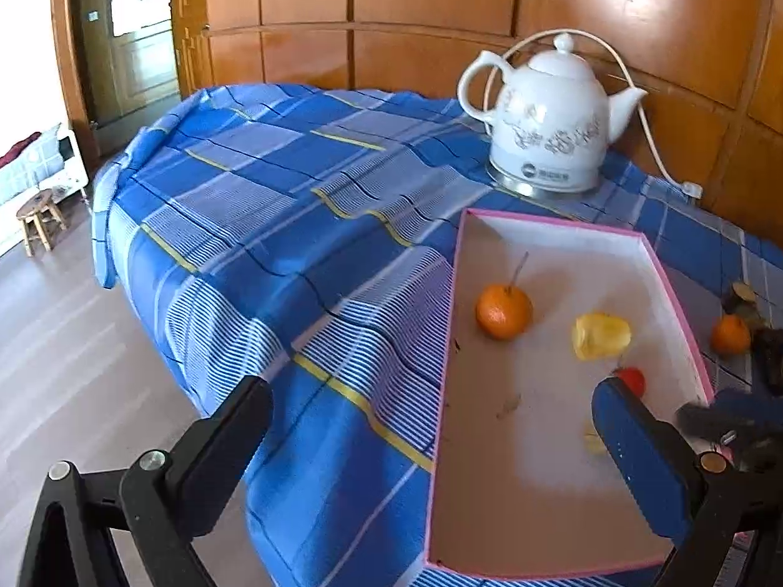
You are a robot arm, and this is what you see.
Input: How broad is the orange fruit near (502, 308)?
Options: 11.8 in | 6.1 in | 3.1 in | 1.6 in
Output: 1.6 in
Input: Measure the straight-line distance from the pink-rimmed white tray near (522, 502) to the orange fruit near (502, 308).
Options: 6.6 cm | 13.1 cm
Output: 13.1 cm
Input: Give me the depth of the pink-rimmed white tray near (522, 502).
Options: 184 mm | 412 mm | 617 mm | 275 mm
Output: 184 mm
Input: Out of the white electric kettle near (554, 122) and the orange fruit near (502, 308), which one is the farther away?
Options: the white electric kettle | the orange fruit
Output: the white electric kettle
